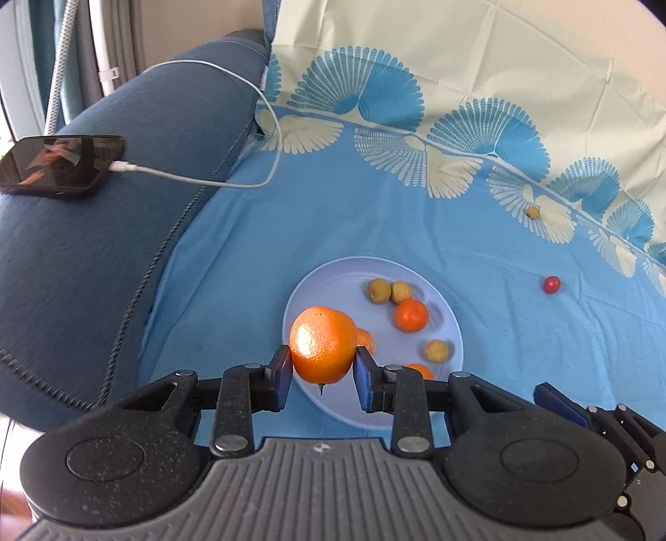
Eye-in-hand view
(1) Give the depth of the pale blue plate at [333, 275] relative to the camera.
A) 26 in
B) 14 in
Solution: B
(2) The spot at [492, 205] and the spot at [551, 310]: which of them is farther from the lens?
A) the spot at [492, 205]
B) the spot at [551, 310]
Solution: A
(3) How much distance lies between the pale blue plate at [333, 275] and the spot at [492, 205], point to point?
A) 15 in
B) 31 in
Solution: A
